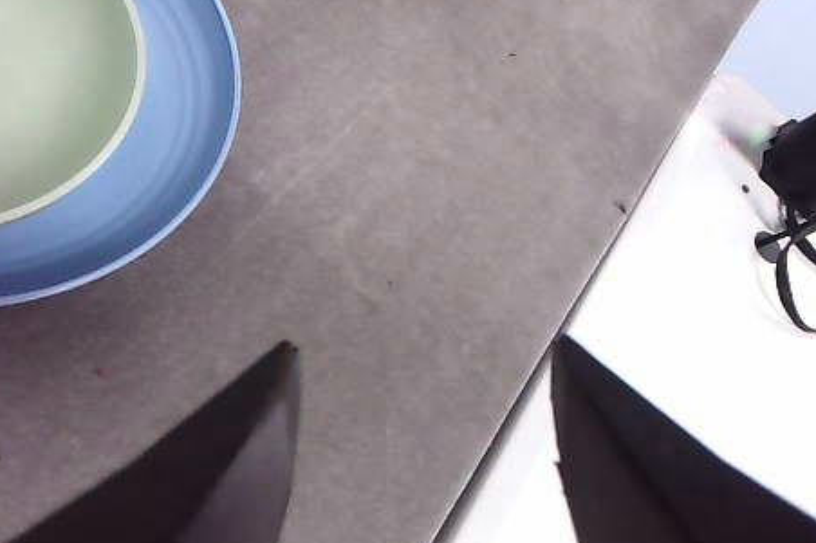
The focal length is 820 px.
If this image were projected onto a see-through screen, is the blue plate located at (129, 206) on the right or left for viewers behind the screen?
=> right
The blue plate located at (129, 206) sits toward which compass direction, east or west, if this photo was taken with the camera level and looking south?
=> east
